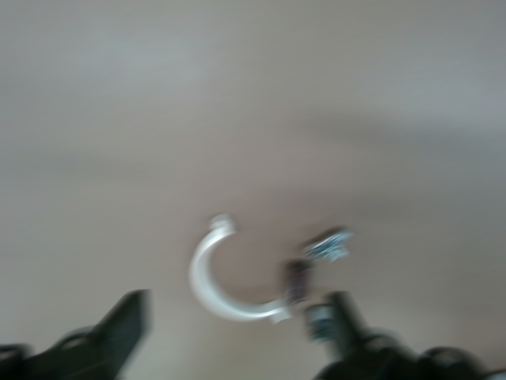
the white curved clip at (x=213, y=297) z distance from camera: 19.3 inches
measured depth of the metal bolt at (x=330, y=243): 17.9 inches
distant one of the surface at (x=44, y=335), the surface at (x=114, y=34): The surface at (x=44, y=335)
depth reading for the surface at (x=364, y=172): 17.1 inches
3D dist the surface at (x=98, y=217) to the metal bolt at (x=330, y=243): 13.9 inches
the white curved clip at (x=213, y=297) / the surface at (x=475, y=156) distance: 17.2 inches
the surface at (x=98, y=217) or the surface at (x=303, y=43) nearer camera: The surface at (x=303, y=43)
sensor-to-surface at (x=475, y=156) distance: 16.7 inches
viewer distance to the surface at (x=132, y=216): 18.4 inches
